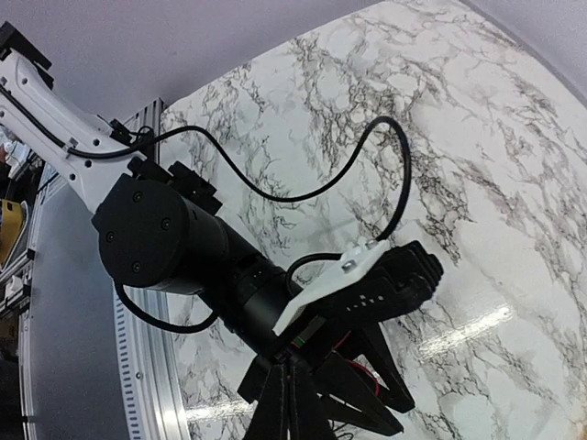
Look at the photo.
> How far from the camera would you say pixel [305, 221] is? Answer in a sentence.
It's roughly 40.7 cm from the lens.
> Find the distance between pixel [459, 304] and pixel [294, 346]. Answer in a sentence.
That's roughly 21.4 cm.
> Distance of pixel [353, 354] from camera < 11 cm?
no
> Quick one: depth of pixel [459, 304]? Tell me briefly.
Somewhere near 29.4 cm.
> What distance is pixel [294, 346] from the camera at? Answer in a sentence.
Its depth is about 17.6 cm.
> Farther one, pixel [316, 406] or pixel [328, 291]? Answer in a sentence.
Pixel [328, 291] is the farther one.
> what is distance of pixel [59, 331] to the camera
Tell me briefly.
51.9 cm.
